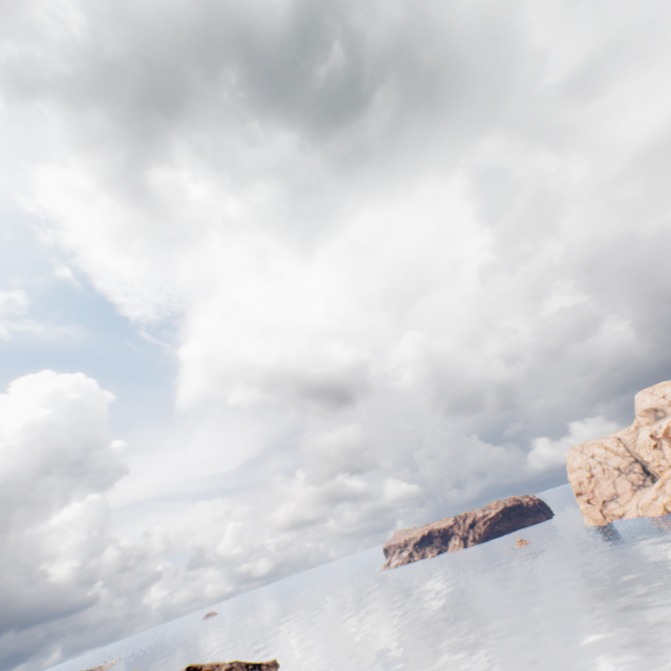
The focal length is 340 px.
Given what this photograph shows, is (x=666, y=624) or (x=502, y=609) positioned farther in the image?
(x=502, y=609)

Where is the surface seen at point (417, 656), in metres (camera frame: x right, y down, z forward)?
(16.42, 64.11, 66.94)

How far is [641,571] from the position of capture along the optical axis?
71000 millimetres

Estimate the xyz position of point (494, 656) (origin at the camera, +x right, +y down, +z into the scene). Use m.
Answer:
(26.93, 54.48, 56.88)

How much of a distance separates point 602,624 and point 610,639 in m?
5.92

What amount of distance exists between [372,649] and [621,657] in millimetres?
54140

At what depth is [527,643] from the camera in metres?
57.6

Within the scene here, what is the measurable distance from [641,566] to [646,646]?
38097mm

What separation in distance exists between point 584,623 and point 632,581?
19.9m

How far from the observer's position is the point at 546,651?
174 feet

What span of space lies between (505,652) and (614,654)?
1728cm

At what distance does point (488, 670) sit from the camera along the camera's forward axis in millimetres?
53344

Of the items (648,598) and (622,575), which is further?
(622,575)

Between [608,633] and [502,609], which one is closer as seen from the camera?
[608,633]

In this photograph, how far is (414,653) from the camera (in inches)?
2712

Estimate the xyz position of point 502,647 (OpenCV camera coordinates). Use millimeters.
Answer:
(29455, 54939, 59094)

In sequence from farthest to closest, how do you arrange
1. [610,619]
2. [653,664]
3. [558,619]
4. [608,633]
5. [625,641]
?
1. [558,619]
2. [610,619]
3. [608,633]
4. [625,641]
5. [653,664]

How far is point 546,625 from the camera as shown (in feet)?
202

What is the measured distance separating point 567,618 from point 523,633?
8.66 m

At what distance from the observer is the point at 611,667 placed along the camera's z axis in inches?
1737

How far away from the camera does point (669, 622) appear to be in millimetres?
49719

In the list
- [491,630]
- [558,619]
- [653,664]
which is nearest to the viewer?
[653,664]

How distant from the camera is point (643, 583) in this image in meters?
65.2
